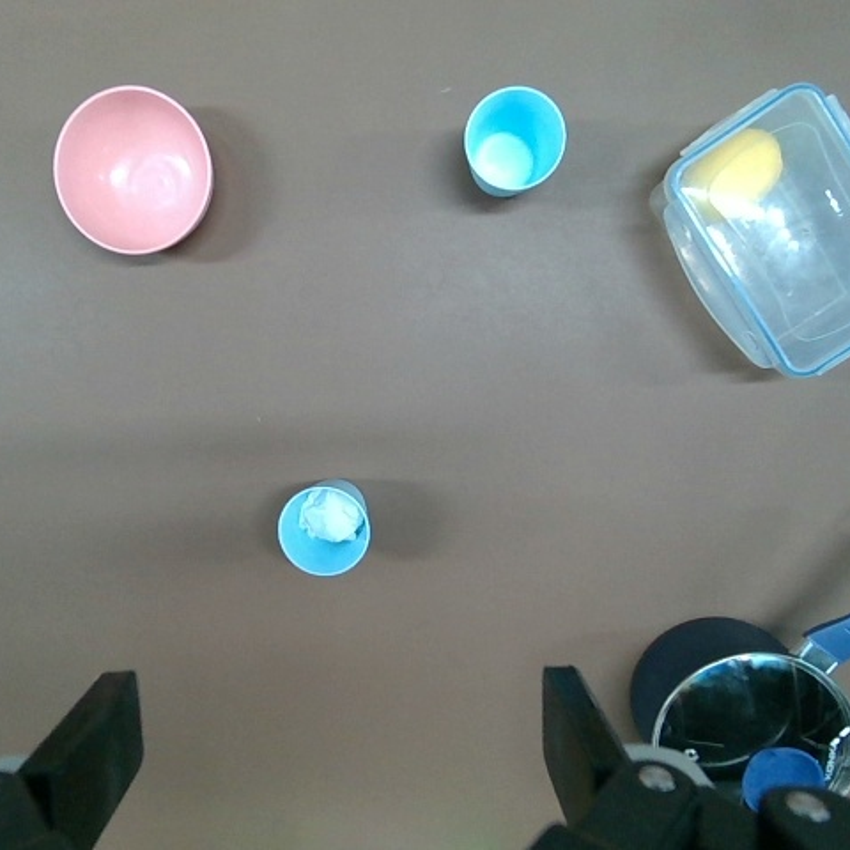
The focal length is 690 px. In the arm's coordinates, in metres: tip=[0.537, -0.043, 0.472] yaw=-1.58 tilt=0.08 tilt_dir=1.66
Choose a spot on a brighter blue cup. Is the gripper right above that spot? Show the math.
Brighter blue cup: at (319, 556)
Where the gripper would land: (413, 428)
Offset right in the picture ≈ -0.082 m
Offset up in the picture ≈ -0.108 m
Picture right, in the arm's axes = (cos(yaw), sin(yaw)) = (cos(-1.58), sin(-1.58)) = (-0.009, -1.000)
Picture up, in the arm's axes = (-sin(yaw), cos(yaw)) = (1.000, -0.009)
Move = offset right × picture right + offset up × picture up = -0.082 × (-0.009, -1.000) + (-0.108) × (1.000, -0.009) = (-0.107, 0.083) m
Target = tip + move = (0.537, -0.043) + (-0.107, 0.083) = (0.430, 0.040) m
Length of the move = √((-0.107)² + 0.083²) = 0.135 m
Lined up (within 0.02 m)? 0.135 ≥ 0.02, so no
